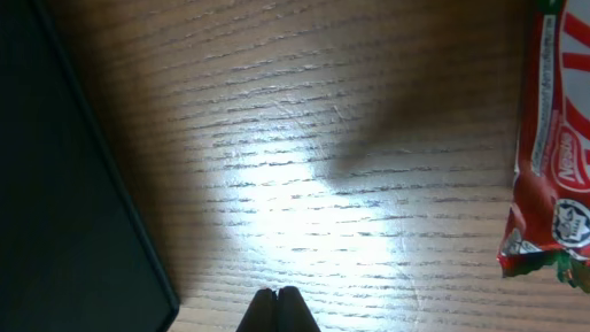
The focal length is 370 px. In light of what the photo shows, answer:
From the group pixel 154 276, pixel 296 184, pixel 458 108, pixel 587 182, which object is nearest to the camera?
pixel 587 182

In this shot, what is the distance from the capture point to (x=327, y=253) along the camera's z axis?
12.6 cm

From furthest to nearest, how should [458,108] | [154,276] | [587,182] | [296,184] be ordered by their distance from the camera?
[154,276] → [296,184] → [458,108] → [587,182]

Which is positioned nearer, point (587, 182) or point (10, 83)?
point (587, 182)

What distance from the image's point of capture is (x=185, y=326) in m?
0.166

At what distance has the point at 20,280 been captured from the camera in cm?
10.0

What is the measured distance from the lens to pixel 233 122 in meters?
0.115

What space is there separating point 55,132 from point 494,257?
140 millimetres

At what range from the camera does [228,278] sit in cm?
14.4

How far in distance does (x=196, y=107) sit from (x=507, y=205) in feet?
0.307

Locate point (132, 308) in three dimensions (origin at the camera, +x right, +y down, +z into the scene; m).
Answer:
(-0.063, 0.055, 0.138)

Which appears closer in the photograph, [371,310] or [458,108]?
[458,108]

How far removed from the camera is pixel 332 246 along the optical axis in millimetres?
124

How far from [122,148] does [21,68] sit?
0.039 m

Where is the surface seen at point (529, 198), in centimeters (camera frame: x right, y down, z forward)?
(5.2, 0.7, 8.6)

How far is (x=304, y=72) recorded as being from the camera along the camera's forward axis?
0.336ft

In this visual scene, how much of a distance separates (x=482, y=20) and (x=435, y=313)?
9.0cm

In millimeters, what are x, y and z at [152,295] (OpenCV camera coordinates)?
(-59, 53, 147)

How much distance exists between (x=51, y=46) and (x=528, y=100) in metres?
0.134

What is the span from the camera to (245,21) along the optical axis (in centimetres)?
10.1

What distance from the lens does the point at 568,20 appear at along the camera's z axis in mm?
68

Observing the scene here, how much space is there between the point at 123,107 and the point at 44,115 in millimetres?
24

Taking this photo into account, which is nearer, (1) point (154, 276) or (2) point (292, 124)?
(2) point (292, 124)
